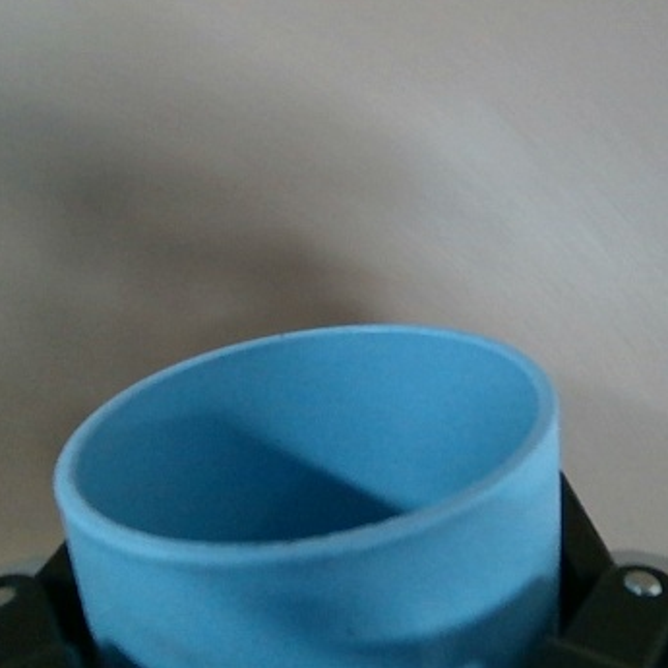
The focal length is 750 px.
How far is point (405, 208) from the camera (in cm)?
20.9
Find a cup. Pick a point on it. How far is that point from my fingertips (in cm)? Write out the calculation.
Where the fingertips would meet: pixel (346, 496), depth ≈ 16.4 cm
Cup: pixel (310, 506), depth ≈ 16.3 cm
Ahead = object depth − fingertip depth = 16.3 − 16.4 = -0.1 cm
Right of the fingertips ≈ -0.8 cm
Down from the fingertips ≈ 0.2 cm
Total distance = √(ahead² + right² + down²) = √((-0.1)² + (-0.8)² + 0.2²) = 0.8 cm
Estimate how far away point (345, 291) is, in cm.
21.0
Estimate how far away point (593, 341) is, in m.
0.213
